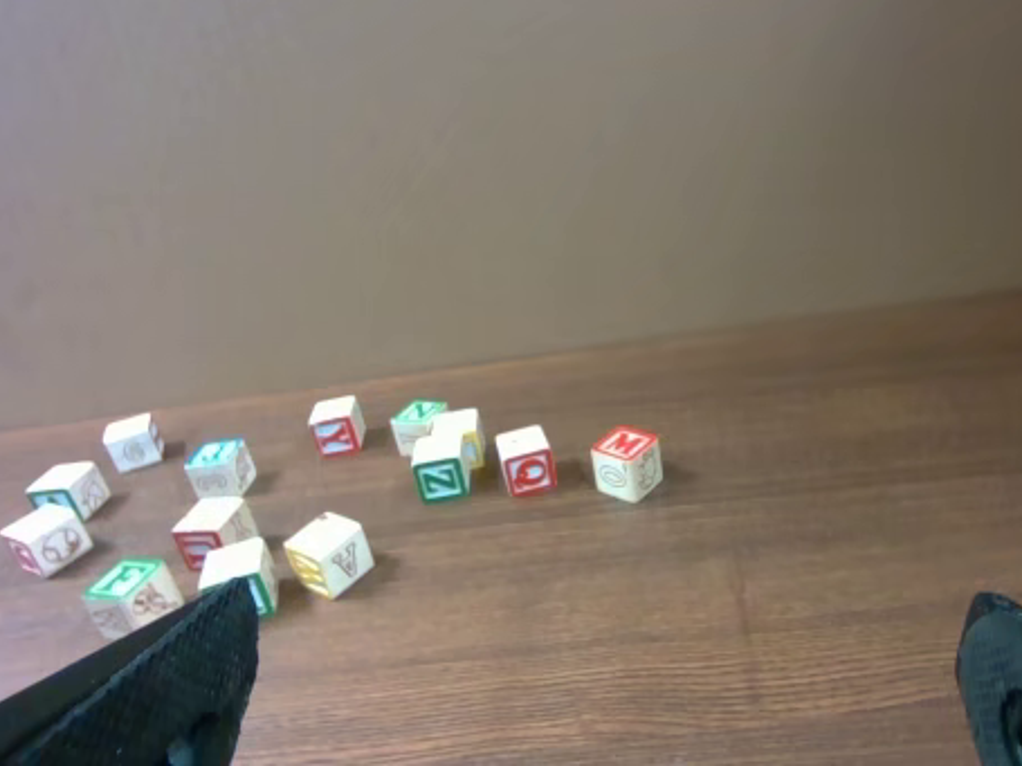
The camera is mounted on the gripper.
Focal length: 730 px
How wide does the hand have to open to take the animal cube @ <329, 549>? Answer in m. Digits only.
Answer:
0.04
Give the depth of the animal cube @ <329, 549> relative to the camera. Answer in m. Digits only.
Answer:
0.38
